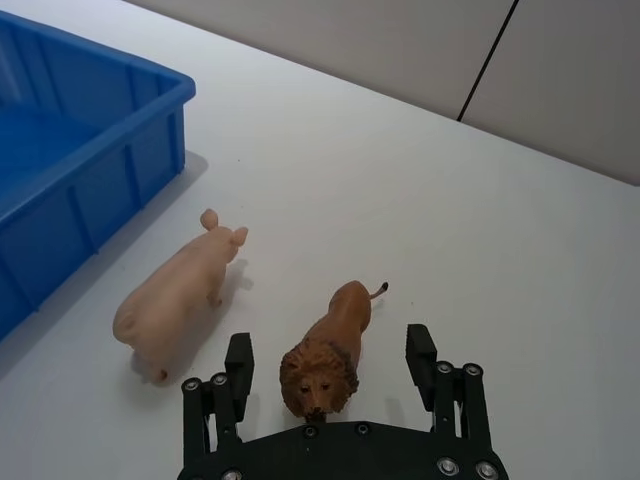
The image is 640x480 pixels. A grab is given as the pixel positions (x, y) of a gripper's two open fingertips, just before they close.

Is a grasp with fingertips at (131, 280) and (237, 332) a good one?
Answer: Yes

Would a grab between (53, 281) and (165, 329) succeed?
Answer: No

